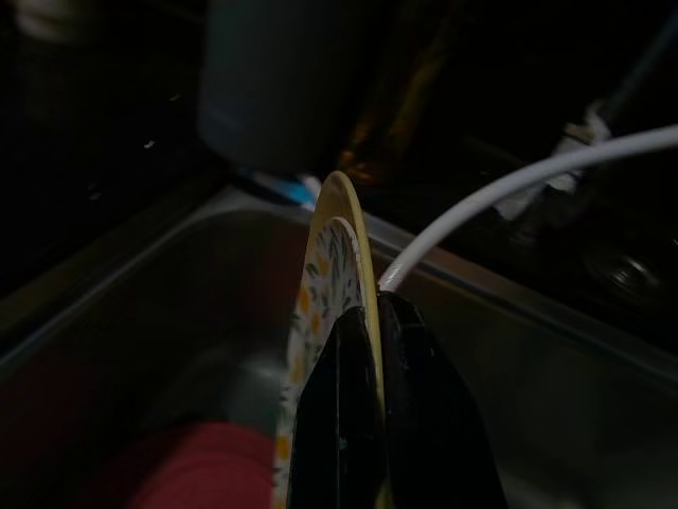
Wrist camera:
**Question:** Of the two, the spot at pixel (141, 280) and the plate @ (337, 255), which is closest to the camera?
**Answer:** The plate @ (337, 255) is closer to the camera.

